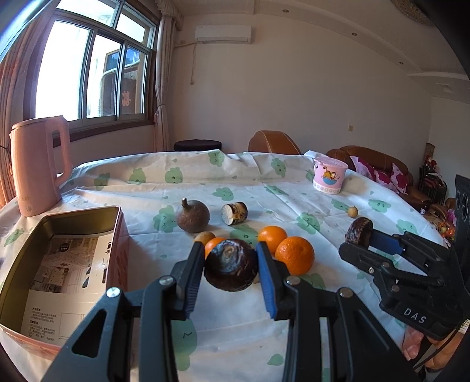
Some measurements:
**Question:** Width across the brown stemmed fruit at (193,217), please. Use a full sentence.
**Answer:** The breadth of the brown stemmed fruit at (193,217) is about 4.3 centimeters.

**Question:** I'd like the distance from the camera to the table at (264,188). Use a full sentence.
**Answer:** The distance from the camera to the table is 42.6 centimeters.

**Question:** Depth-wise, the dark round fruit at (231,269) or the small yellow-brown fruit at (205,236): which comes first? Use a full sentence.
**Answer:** From the camera's viewpoint, the closer of the dark round fruit at (231,269) and the small yellow-brown fruit at (205,236) is the dark round fruit.

